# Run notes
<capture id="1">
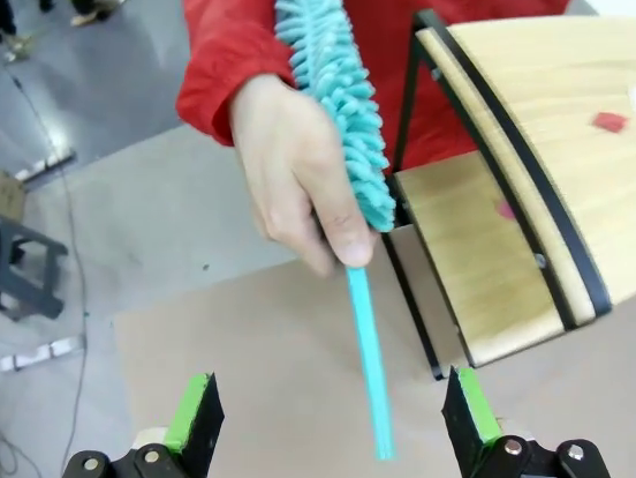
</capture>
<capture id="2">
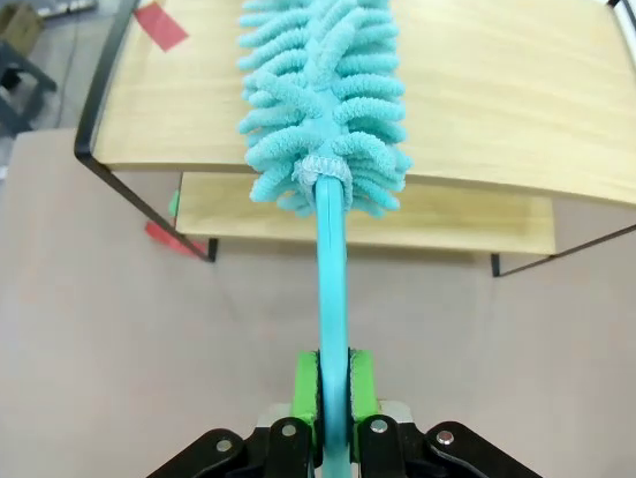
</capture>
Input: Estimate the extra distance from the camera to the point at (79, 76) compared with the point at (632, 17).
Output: Something like 1.394 meters.
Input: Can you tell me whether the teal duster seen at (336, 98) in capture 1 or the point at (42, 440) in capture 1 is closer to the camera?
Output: The teal duster seen at (336, 98) in capture 1, I think.
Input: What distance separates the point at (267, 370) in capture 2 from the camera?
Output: The camera is 0.520 meters from the point at (267, 370) in capture 2.
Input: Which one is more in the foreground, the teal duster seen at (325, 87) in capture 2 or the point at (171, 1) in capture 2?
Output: It's the teal duster seen at (325, 87) in capture 2.
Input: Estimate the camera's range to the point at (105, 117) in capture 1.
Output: It's about 1.887 meters away.
